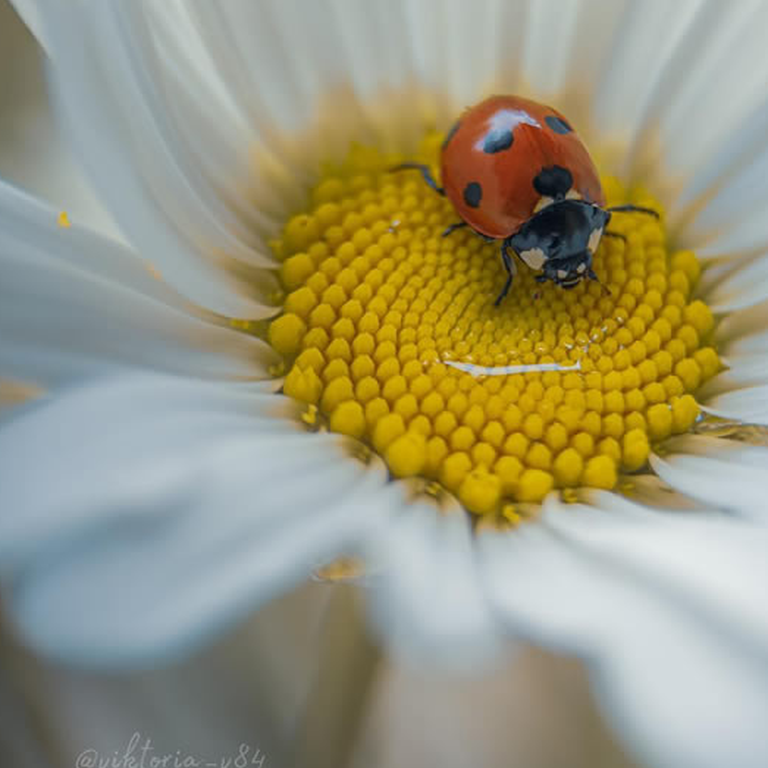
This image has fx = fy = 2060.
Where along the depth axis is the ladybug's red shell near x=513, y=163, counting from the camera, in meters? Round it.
About 0.07 meters
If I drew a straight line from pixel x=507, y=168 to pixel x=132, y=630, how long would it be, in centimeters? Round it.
About 3 centimeters
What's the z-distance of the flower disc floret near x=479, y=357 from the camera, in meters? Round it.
About 0.07 meters
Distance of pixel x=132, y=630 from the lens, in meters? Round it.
About 0.05 meters
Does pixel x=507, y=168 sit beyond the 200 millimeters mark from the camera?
No
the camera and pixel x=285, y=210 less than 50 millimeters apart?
No
